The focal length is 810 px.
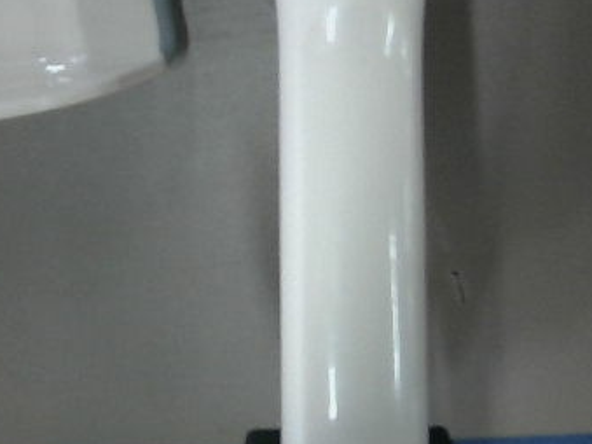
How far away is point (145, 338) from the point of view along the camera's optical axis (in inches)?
8.19

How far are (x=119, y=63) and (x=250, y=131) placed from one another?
0.112ft

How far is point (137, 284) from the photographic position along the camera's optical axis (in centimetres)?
20.4

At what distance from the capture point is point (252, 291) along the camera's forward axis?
200mm

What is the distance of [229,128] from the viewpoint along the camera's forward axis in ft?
0.62

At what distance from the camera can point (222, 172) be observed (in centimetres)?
19.2

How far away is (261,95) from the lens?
18.6cm

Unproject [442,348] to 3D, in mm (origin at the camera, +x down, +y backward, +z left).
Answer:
(31, -197, -35)

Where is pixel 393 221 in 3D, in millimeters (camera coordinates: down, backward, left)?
(0, -133, -16)

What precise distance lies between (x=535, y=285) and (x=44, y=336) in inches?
4.89

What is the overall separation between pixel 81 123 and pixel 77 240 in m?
0.03

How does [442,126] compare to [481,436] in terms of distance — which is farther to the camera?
[481,436]

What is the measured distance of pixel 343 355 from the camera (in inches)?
5.20

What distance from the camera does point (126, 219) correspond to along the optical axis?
0.20 metres

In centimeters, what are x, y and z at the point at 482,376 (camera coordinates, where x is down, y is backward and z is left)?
(3.7, -19.8, -4.5)

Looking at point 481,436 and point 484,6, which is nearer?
point 484,6

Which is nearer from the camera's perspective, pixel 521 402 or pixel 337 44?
pixel 337 44

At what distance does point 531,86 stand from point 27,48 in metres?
0.12

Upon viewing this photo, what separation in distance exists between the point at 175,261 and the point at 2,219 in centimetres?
4.6

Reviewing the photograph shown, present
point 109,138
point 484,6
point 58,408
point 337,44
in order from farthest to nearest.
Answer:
point 58,408, point 109,138, point 484,6, point 337,44

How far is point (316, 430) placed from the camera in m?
0.13

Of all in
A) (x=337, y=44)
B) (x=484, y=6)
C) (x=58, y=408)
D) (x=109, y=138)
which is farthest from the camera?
(x=58, y=408)

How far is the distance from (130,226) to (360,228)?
0.09 metres
